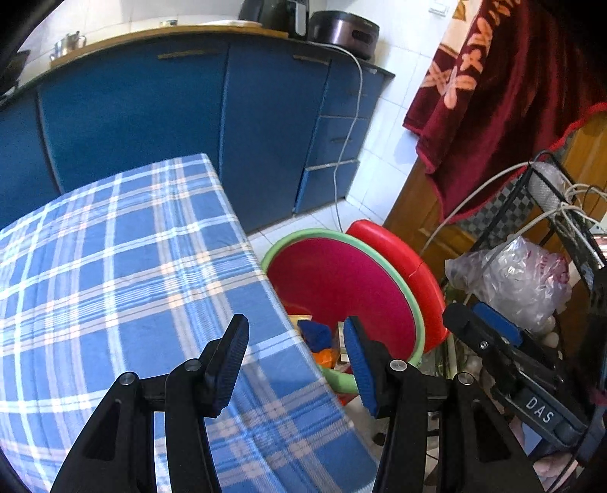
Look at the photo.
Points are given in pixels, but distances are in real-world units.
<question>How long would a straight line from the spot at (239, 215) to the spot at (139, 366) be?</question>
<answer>77.2 centimetres</answer>
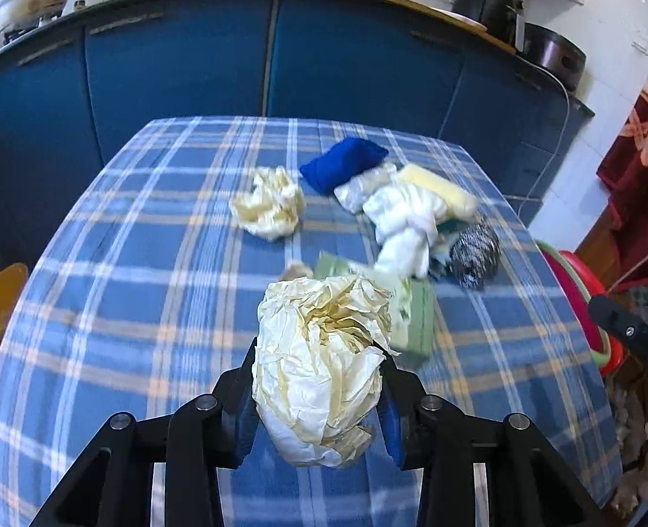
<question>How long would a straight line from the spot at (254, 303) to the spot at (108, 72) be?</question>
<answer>56.9 centimetres</answer>
